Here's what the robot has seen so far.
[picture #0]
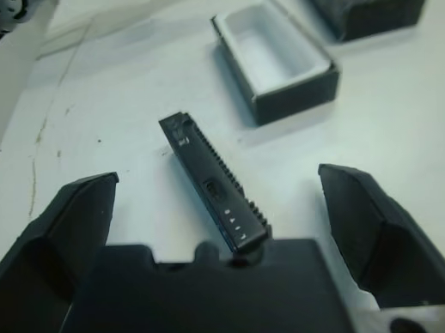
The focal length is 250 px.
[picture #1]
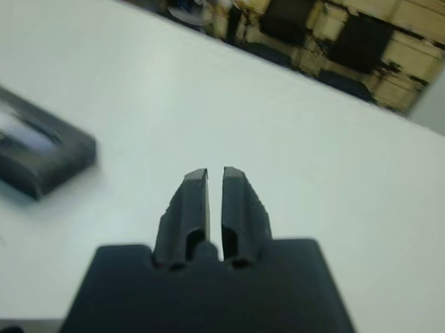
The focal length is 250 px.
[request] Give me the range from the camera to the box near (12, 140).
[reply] 7.3 inches
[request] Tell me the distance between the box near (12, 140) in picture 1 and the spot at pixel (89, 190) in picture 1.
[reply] 2.6 inches
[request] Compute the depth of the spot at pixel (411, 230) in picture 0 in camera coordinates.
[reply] 2.7 inches
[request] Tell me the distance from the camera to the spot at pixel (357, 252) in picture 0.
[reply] 3.3 inches
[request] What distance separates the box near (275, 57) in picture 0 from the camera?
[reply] 7.1 inches
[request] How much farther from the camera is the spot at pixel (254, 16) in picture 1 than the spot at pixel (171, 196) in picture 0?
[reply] 93.4 inches
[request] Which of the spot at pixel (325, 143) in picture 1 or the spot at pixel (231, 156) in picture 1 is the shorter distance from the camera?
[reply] The spot at pixel (231, 156) in picture 1
